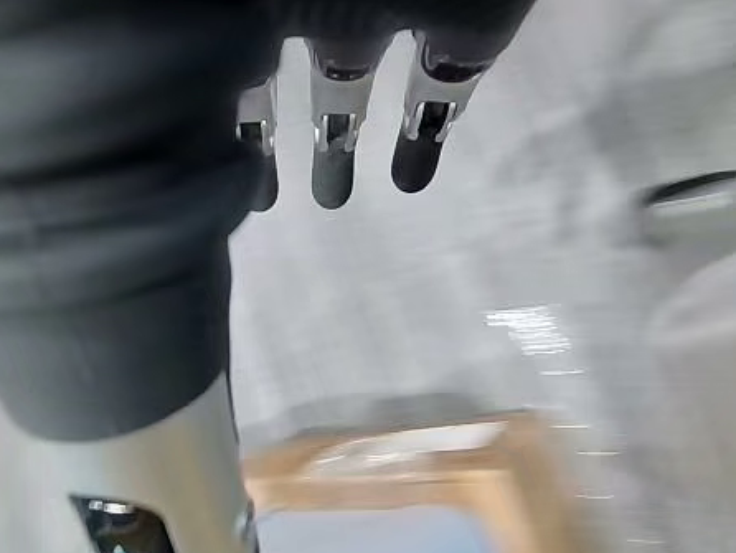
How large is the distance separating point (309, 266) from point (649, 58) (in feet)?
1.348

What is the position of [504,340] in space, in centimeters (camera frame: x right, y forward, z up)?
(14.0, 54.6, -6.8)

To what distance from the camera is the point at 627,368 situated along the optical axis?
19.46 inches

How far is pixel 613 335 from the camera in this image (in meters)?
0.498

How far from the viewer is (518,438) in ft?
1.741

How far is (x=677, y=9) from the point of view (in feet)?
1.486

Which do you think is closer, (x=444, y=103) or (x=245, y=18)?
(x=245, y=18)

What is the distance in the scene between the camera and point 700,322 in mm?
465

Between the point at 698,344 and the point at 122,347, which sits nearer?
the point at 122,347

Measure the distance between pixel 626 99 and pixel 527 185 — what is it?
0.105 m

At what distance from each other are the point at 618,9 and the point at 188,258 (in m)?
0.527

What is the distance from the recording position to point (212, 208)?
0.064 m

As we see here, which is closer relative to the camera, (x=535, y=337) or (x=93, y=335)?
(x=93, y=335)

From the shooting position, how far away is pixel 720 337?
1.508 feet

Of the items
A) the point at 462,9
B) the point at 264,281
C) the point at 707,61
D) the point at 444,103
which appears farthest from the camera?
the point at 264,281

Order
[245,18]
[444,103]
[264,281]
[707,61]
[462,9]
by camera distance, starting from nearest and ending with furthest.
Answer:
[245,18], [462,9], [444,103], [707,61], [264,281]

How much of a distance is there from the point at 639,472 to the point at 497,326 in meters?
0.179

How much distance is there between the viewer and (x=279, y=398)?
71.4 cm

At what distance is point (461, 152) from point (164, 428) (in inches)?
20.40

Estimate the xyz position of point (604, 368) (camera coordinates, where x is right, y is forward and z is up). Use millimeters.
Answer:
(219, 503, -87)

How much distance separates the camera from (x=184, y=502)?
78 millimetres

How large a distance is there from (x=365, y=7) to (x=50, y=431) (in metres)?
0.076

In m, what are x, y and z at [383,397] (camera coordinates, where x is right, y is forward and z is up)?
(0.018, 0.625, -0.150)
